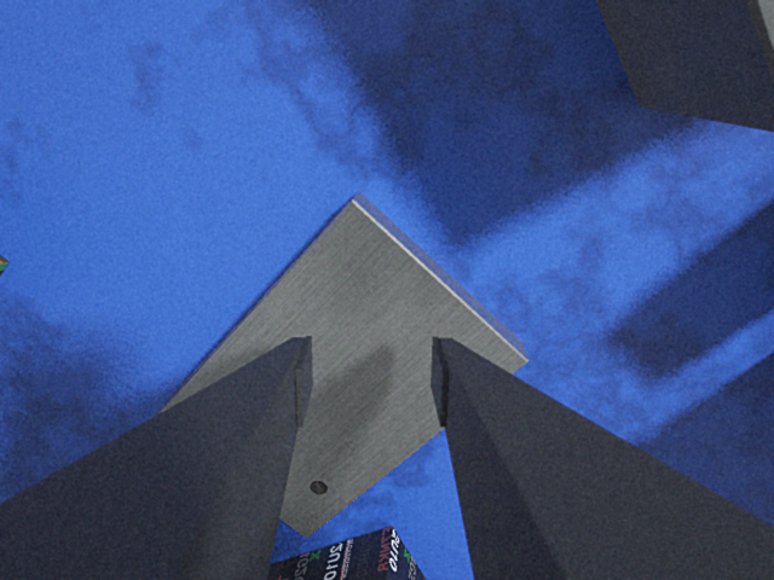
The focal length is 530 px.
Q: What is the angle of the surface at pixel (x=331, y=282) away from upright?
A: 90 deg
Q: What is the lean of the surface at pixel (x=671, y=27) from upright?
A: 0 deg
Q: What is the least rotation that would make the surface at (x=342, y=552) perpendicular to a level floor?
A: 0 deg
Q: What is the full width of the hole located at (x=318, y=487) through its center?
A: 6 millimeters
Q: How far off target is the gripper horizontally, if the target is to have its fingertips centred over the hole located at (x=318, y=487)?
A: 62 millimeters
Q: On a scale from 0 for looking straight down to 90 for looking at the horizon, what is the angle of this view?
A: 23 deg
